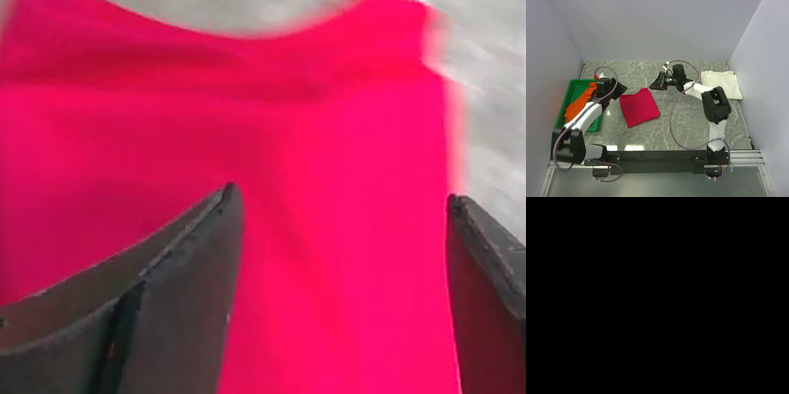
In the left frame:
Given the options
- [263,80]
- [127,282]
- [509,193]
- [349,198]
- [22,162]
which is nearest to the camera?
[127,282]

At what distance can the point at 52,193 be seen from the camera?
23.6 cm

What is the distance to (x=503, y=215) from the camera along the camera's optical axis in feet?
1.285

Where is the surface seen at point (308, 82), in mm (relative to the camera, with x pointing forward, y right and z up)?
(281, 19, 48)

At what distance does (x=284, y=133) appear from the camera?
0.273m

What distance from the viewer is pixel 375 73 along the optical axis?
298 millimetres

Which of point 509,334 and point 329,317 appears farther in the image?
point 329,317

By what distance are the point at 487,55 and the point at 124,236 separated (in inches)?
9.01

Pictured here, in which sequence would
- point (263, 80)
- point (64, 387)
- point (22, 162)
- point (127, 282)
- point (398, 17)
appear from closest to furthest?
point (64, 387), point (127, 282), point (22, 162), point (263, 80), point (398, 17)

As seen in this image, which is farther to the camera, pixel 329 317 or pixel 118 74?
pixel 329 317

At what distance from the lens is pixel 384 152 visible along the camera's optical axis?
0.301m

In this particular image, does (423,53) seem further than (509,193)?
No

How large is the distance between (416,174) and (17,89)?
17.6 centimetres

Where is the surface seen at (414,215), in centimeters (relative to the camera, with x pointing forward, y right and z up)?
(32.0, 7.3, -0.9)

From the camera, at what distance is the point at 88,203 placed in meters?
0.240

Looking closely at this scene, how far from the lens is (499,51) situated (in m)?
0.368

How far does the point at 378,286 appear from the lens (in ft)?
1.028

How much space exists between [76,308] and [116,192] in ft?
0.518

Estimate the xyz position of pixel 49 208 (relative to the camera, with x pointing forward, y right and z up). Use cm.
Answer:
(23.6, -6.9, -0.3)

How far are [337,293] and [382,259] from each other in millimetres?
28

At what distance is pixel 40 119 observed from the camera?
0.765 feet

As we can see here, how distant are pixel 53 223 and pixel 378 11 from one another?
0.173 m

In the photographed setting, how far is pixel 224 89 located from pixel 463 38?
0.158 metres
